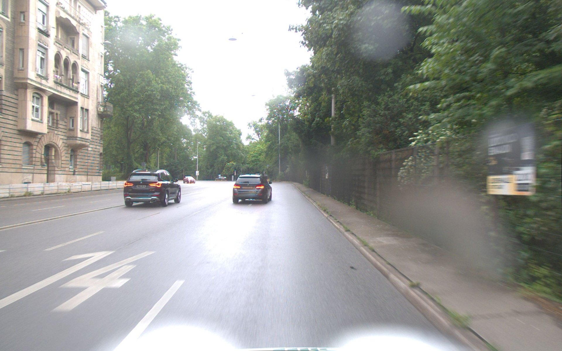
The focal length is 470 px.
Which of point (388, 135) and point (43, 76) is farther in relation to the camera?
point (43, 76)

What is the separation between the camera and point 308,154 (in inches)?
1372

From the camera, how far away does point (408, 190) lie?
12.3 metres

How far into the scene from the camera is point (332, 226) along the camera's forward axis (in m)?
13.8

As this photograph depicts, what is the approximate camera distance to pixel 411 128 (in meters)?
14.9

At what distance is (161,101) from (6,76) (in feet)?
123

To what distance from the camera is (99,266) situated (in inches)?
301

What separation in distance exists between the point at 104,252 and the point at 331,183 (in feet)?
64.9

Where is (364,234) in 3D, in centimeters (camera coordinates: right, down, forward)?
(181, 136, 1082)

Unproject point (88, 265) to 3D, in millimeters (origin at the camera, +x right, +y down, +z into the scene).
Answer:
(-3242, 1451, 7770)

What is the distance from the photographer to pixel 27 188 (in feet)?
103

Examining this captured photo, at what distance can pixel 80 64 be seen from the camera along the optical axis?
143 feet

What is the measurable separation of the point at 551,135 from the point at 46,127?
3946 centimetres

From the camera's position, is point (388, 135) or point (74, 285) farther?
point (388, 135)

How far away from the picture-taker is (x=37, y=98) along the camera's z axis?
37.1m

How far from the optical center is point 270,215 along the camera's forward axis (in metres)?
17.3

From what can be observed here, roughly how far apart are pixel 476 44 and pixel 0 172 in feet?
110

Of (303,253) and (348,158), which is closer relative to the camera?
(303,253)

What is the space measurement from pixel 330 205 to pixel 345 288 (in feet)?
45.8

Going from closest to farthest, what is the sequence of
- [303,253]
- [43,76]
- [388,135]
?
[303,253] → [388,135] → [43,76]

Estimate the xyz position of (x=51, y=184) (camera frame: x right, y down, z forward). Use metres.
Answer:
(-17.15, 0.81, 34.70)

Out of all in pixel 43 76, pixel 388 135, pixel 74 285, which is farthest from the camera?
pixel 43 76

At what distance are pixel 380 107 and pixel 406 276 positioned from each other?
9.77 meters
